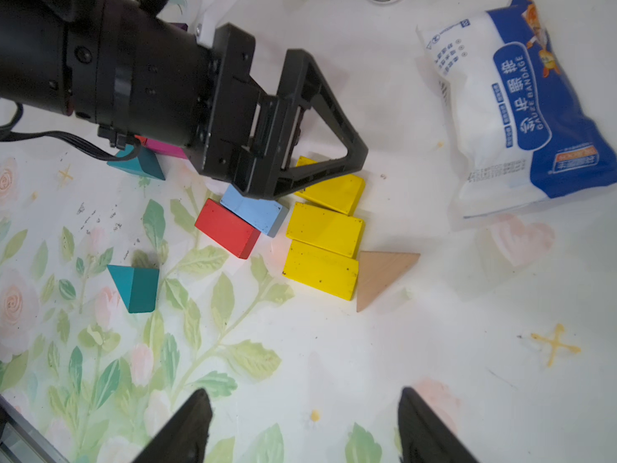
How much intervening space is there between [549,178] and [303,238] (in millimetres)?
170

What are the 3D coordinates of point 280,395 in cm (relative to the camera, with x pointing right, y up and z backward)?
(-2.4, -13.0, -23.4)

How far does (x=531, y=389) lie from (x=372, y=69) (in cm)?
25.8

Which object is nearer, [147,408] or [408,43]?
[408,43]

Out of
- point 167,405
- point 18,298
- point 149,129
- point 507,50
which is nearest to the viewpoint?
point 149,129

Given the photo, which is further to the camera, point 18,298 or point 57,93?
point 18,298

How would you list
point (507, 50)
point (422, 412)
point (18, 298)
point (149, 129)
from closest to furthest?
1. point (422, 412)
2. point (149, 129)
3. point (507, 50)
4. point (18, 298)

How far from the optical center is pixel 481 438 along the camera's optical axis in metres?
0.19

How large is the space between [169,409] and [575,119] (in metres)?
0.39

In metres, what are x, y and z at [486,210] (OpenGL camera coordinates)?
(0.117, 0.013, -0.188)

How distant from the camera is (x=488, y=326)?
19.7 cm

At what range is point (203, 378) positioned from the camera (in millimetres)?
258

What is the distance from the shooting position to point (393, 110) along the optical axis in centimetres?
24.2

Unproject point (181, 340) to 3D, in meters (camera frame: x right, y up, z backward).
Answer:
(-0.126, -0.101, -0.273)

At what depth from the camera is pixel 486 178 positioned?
19.2cm

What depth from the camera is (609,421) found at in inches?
6.70

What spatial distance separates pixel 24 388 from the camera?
332 millimetres

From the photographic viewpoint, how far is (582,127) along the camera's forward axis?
0.608ft

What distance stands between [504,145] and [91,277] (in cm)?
41.9

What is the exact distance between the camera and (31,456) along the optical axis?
312 millimetres

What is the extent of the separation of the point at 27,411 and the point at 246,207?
0.37 m

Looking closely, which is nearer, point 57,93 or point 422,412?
point 422,412

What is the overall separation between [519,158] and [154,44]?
0.720ft
